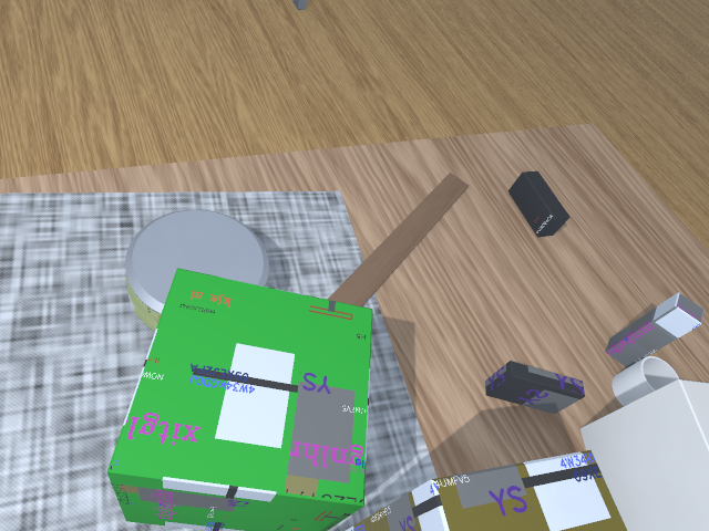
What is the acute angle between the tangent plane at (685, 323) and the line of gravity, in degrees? 0
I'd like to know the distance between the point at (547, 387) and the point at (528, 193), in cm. 20.5
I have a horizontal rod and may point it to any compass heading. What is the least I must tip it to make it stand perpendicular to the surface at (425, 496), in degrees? 0
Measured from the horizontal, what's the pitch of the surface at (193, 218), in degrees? 0
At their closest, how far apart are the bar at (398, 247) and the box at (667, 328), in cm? 17.2
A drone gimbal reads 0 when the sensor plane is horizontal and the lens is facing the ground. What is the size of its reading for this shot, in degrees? 39
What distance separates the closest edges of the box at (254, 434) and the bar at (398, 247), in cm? 3.0
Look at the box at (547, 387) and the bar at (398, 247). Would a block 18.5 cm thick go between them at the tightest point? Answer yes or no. no
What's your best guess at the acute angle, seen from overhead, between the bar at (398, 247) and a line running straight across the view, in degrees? 55
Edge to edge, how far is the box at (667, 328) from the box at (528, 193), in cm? 10.7
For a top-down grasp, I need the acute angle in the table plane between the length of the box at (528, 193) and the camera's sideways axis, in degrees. 70
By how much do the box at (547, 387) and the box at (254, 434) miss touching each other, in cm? 11.5
